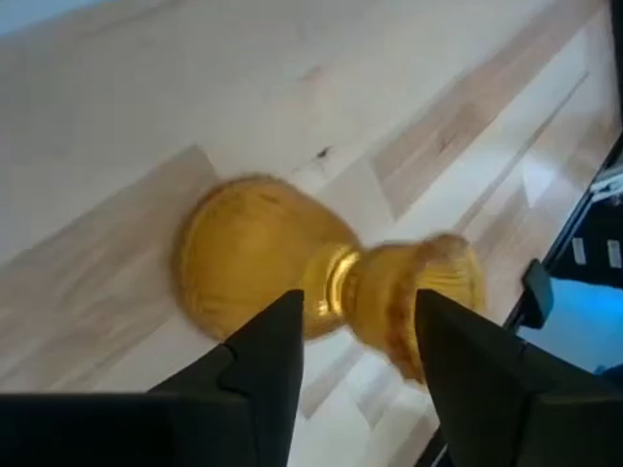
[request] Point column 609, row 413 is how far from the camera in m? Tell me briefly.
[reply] About 0.043 metres from the camera.
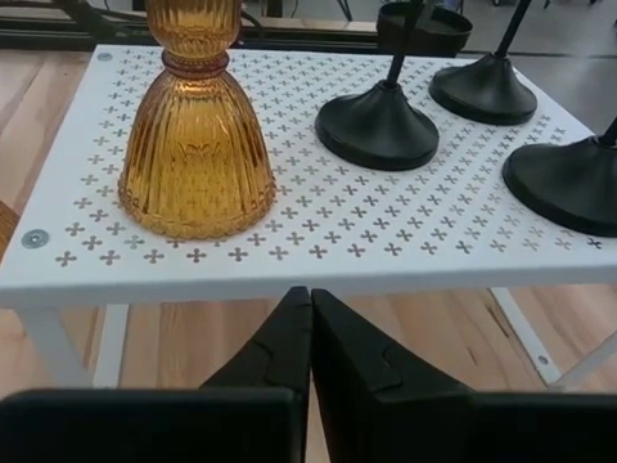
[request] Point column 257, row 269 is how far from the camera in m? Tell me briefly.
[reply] About 0.157 metres from the camera.
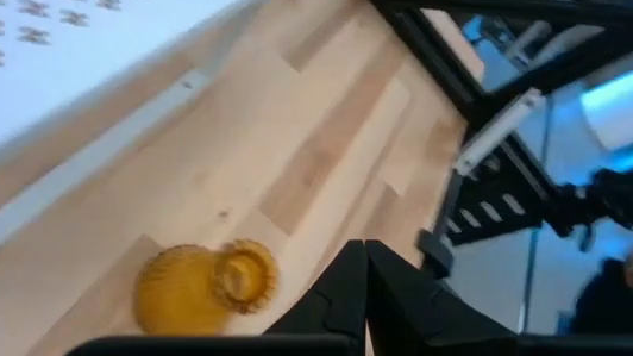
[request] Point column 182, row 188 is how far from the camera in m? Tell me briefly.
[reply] About 0.300 metres from the camera.
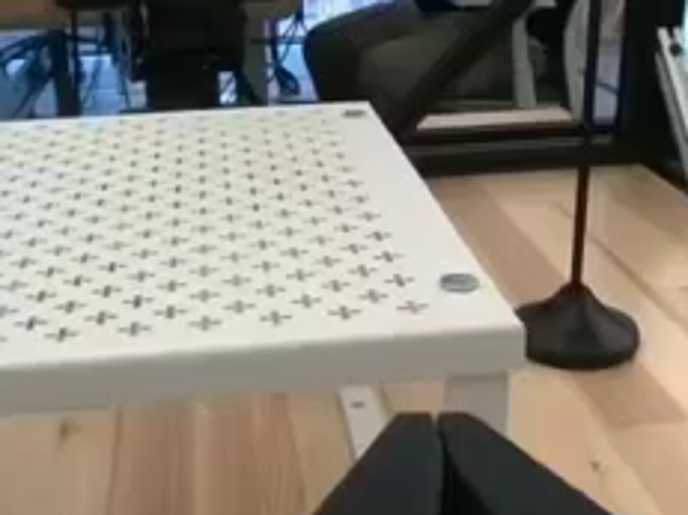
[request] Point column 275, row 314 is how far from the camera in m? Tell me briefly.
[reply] About 0.236 metres from the camera.
